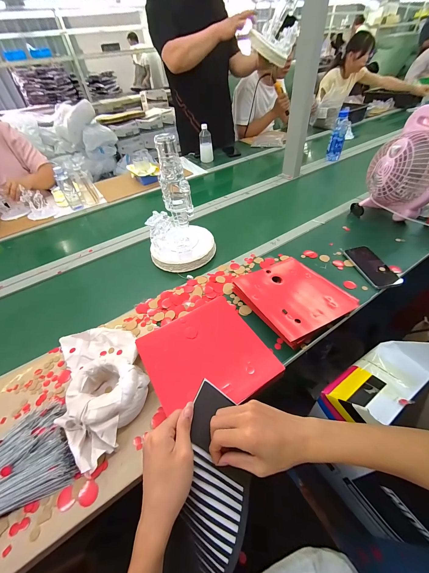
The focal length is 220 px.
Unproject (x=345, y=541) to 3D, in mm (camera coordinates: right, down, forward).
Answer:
(423, 823, 727)

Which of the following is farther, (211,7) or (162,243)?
(211,7)

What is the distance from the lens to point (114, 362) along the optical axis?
1.424 feet

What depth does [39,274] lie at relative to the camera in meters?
0.742

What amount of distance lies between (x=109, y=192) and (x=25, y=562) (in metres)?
1.446

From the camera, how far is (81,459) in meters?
0.349

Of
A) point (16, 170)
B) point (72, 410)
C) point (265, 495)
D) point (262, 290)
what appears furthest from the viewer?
point (16, 170)

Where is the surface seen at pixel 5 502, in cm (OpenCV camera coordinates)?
(-31.0, 31.8, 33.2)

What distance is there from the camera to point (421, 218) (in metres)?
0.776

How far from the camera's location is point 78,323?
75.3 cm

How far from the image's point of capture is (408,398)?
0.435 m

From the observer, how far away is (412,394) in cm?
43.8

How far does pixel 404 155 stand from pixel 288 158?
20.10 inches

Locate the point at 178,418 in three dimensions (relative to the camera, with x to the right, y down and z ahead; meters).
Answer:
(-0.049, 0.179, 0.305)

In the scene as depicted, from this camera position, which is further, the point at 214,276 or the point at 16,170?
the point at 16,170

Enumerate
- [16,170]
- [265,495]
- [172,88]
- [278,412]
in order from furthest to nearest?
[172,88], [16,170], [265,495], [278,412]

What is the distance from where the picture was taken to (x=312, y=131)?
1.766m

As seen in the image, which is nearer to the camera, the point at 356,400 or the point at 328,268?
the point at 356,400

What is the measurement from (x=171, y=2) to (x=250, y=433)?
5.895 ft

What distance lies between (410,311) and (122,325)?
1.145 metres

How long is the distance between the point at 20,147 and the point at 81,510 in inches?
58.16

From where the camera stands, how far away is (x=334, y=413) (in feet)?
1.508

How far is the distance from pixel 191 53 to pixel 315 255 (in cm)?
113.3
